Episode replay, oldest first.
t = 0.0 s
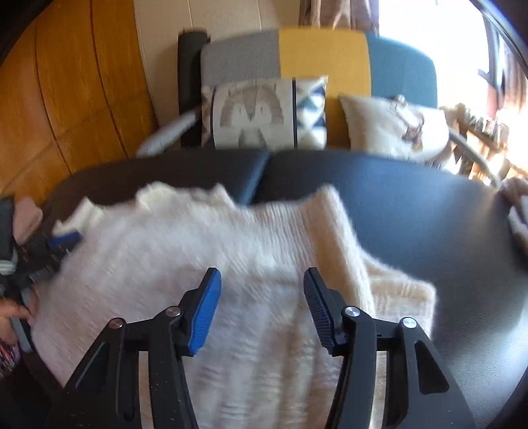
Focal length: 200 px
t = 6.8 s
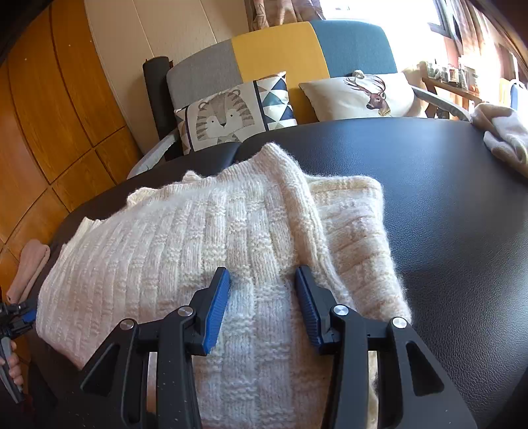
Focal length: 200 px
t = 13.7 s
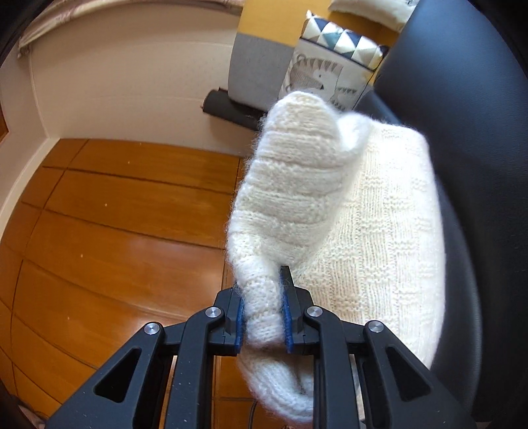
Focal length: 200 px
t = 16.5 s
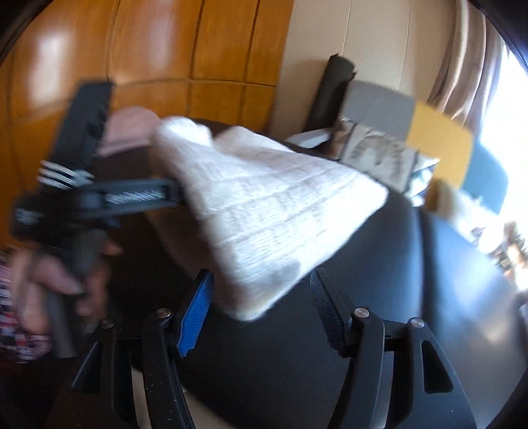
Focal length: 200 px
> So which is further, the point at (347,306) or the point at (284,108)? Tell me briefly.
The point at (284,108) is farther.
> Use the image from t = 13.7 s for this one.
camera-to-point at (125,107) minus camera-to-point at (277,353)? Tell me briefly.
The point at (125,107) sits 94.7cm further back.
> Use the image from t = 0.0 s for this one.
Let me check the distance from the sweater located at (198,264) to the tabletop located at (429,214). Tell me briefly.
Around 26.7cm, point to point.
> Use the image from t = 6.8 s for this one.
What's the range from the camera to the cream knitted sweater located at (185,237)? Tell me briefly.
The cream knitted sweater located at (185,237) sits about 14.7cm away.
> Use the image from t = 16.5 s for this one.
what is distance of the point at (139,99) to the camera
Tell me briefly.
That's 56.1cm.
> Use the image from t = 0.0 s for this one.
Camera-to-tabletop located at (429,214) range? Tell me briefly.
The depth is 18.7cm.
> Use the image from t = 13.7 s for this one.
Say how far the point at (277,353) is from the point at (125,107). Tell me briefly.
Just about 160.3cm.
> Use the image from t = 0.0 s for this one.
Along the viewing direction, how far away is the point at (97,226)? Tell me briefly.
Roughly 20.1cm.
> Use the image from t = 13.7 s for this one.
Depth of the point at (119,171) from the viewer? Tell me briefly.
It's roughly 112.9cm from the lens.
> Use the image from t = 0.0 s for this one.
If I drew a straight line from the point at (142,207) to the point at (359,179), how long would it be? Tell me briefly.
About 28.4cm apart.
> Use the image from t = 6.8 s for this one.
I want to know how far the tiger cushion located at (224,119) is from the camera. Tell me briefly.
Its depth is about 71.0cm.
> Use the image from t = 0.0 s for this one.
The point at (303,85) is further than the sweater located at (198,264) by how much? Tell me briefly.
Estimated 43.7cm.
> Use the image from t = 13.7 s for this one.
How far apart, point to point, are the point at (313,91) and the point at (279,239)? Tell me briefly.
About 75.2cm, straight-line.
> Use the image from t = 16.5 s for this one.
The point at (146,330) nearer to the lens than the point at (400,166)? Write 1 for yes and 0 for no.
1
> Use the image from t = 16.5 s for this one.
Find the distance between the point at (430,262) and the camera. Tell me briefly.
Close to 24.0cm.
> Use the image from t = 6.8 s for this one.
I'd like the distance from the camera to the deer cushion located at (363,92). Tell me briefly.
The camera is 56.1cm from the deer cushion located at (363,92).
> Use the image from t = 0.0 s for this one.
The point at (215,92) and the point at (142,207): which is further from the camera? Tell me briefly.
The point at (215,92) is the farther one.
